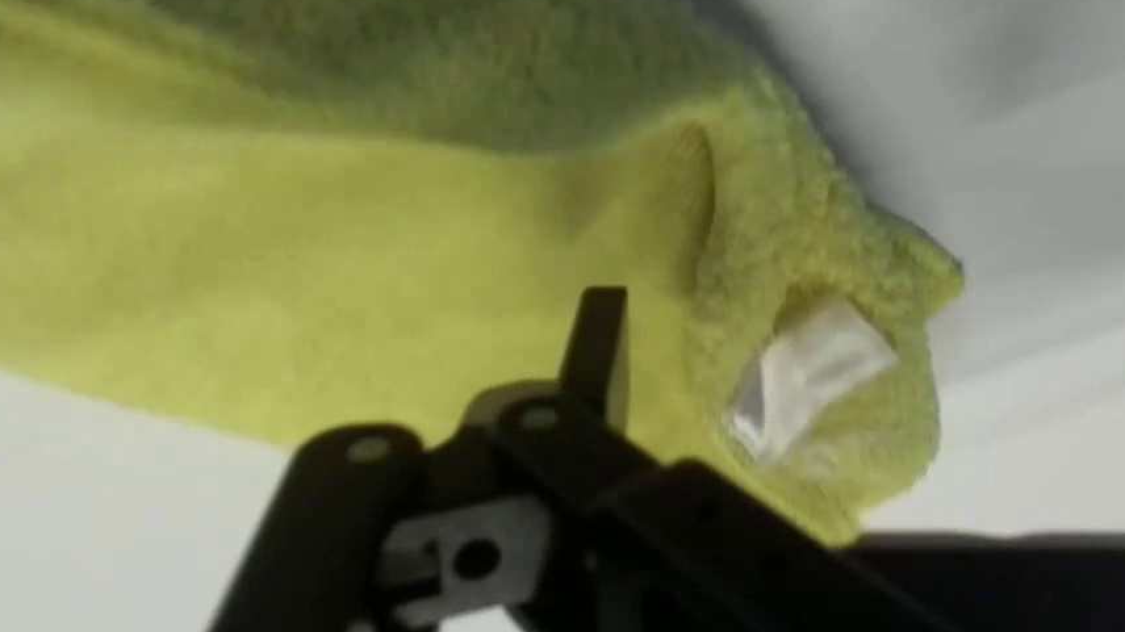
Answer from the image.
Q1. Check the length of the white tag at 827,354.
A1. 1.3 in

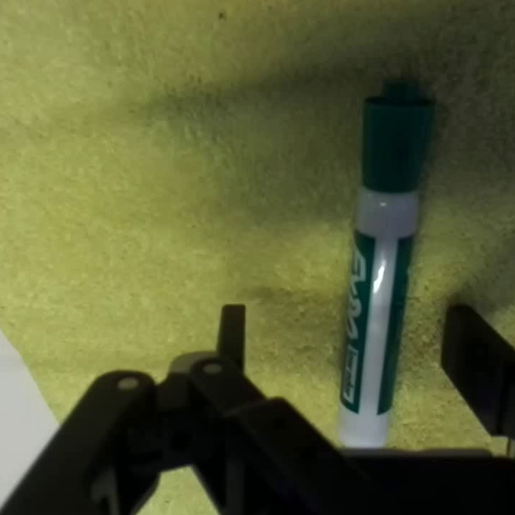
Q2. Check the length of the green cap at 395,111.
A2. 1.2 in

